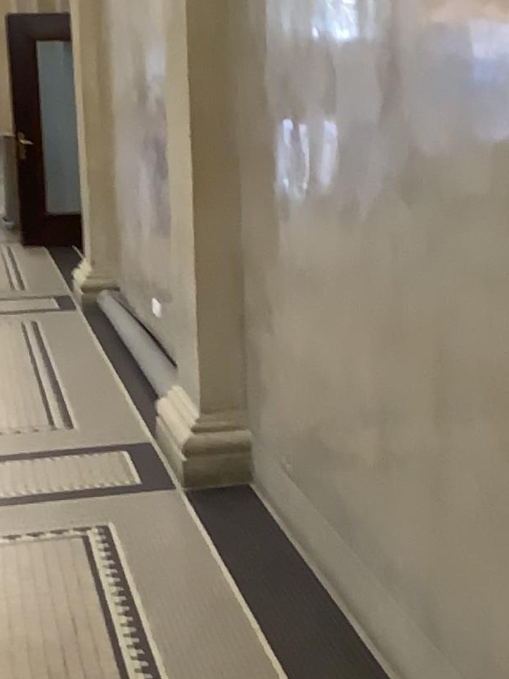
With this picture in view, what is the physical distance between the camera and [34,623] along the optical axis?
12.7ft

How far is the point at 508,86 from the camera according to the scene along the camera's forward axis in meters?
2.50

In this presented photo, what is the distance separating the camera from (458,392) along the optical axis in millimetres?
2885

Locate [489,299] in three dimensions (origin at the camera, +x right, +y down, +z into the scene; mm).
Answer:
(478, -83, 2677)

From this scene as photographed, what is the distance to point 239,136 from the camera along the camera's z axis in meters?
4.90

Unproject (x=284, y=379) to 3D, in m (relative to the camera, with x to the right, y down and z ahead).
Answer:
(0.10, 0.14, 4.48)

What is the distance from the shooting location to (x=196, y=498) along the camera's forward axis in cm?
497

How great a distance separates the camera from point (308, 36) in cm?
381

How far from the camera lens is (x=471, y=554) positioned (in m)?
2.88

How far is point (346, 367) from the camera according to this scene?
3.71 m

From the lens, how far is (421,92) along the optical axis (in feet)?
9.76

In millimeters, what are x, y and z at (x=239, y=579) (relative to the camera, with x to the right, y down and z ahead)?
(-44, 750, 4165)
